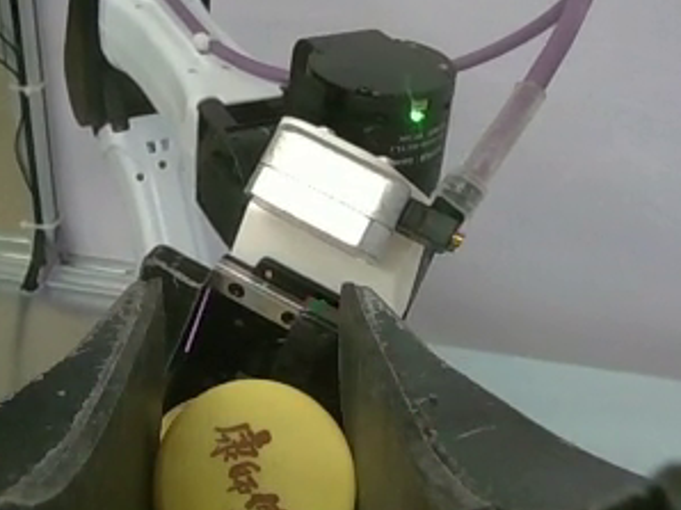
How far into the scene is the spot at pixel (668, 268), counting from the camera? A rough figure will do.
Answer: about 90 cm
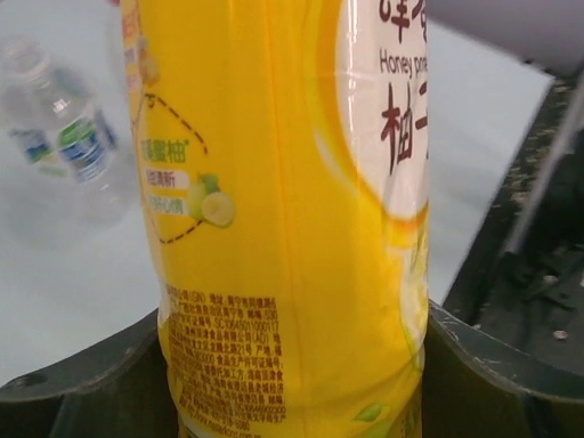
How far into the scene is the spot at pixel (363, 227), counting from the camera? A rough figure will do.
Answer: about 8 cm
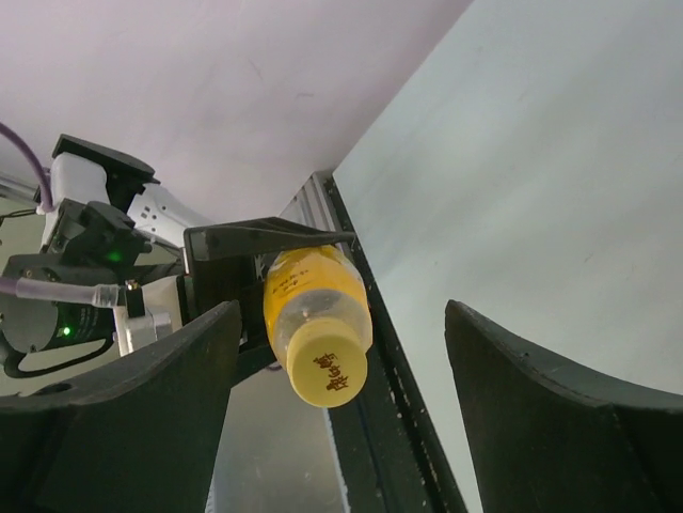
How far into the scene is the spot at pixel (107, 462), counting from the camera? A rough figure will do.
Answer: about 7 cm
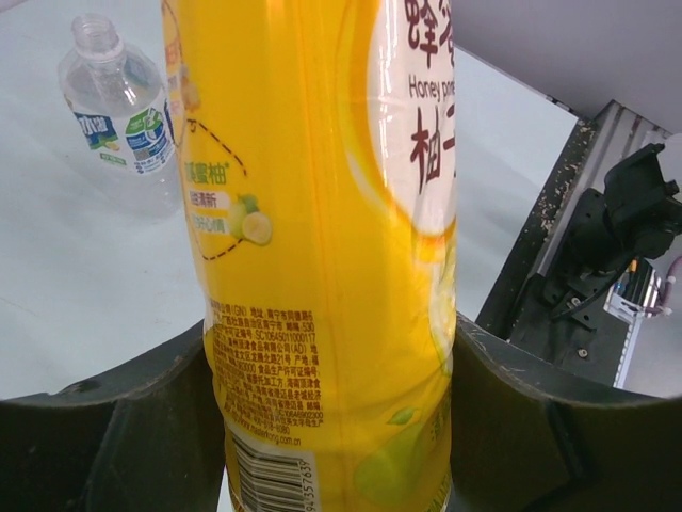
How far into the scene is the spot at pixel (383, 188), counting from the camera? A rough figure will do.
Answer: about 7 cm
